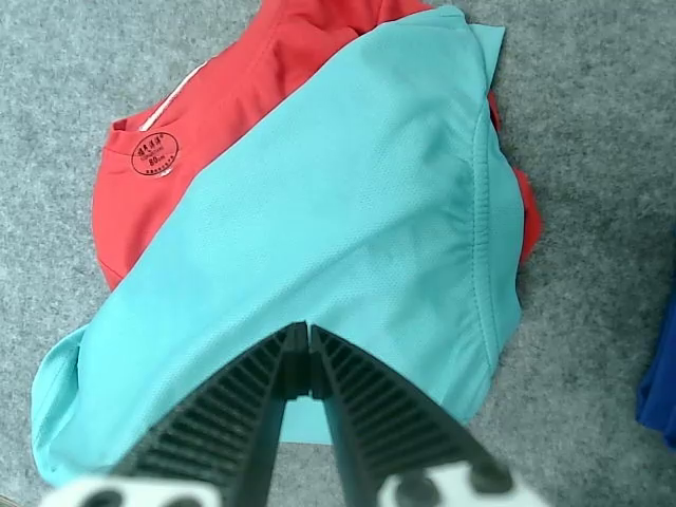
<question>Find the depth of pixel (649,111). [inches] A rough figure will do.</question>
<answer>10 in.</answer>
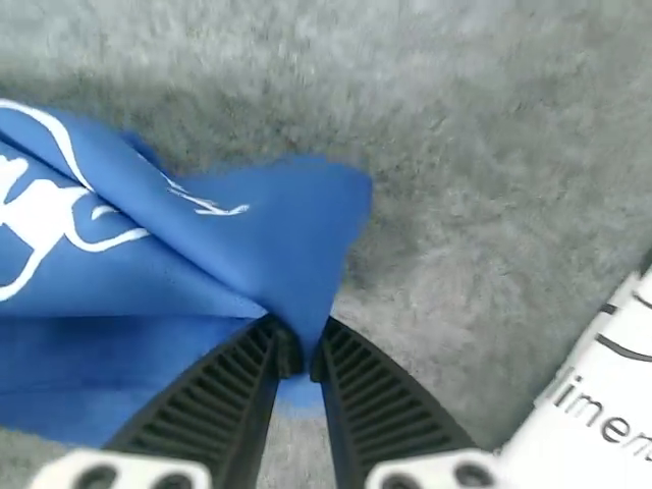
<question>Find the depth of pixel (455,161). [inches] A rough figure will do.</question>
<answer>8 in.</answer>
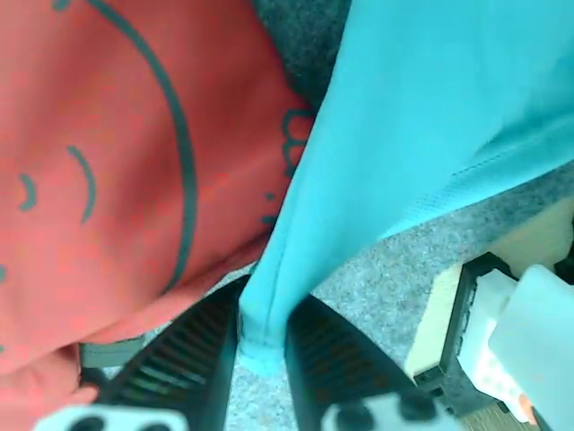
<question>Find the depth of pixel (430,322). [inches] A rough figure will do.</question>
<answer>8 in.</answer>
